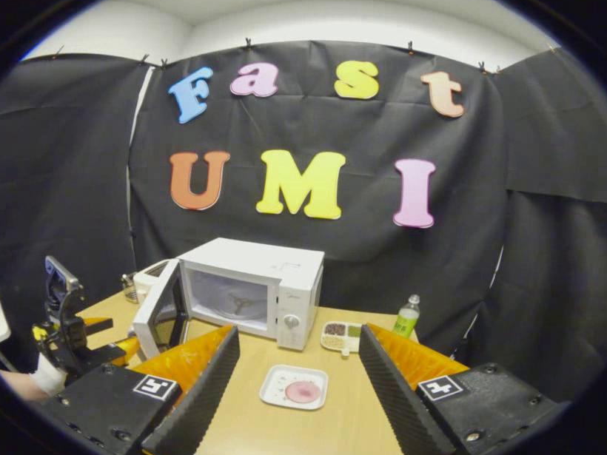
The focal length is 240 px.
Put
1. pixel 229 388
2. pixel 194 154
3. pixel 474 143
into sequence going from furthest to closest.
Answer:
pixel 194 154, pixel 474 143, pixel 229 388

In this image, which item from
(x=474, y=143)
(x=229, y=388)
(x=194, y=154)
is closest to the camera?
(x=229, y=388)

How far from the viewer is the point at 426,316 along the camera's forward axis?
94.1 centimetres

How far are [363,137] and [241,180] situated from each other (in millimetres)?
555

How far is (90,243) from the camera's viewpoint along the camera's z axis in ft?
2.404

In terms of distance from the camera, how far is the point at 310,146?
0.941m

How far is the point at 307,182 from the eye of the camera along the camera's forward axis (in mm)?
963

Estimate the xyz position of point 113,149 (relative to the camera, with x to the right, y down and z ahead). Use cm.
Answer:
(-86.8, -43.0, 77.7)

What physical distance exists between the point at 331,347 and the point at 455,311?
0.721 metres

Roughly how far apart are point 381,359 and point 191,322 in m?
0.767

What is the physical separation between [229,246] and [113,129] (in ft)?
2.882

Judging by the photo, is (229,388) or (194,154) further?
(194,154)

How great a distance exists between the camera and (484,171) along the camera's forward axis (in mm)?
788

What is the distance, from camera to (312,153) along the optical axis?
944 millimetres

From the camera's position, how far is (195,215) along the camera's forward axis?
103.8 centimetres

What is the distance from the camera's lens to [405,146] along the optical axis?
859mm

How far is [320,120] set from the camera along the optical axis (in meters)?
0.909

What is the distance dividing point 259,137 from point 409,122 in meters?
0.650

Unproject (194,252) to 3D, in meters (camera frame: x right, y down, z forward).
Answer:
(-0.358, 0.091, 0.717)

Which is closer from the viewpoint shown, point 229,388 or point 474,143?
point 229,388

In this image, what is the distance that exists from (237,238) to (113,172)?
2.333 ft

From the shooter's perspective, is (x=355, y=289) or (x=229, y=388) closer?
(x=229, y=388)

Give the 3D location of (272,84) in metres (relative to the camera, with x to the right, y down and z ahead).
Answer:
(-0.130, -0.741, 0.893)
